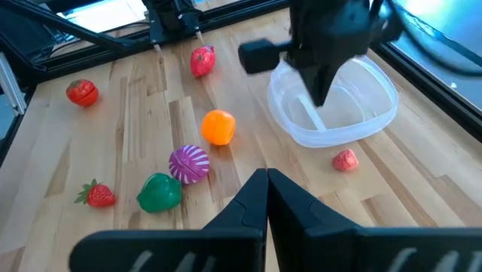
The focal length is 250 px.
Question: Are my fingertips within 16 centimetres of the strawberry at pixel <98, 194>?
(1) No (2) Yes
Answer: (1) No

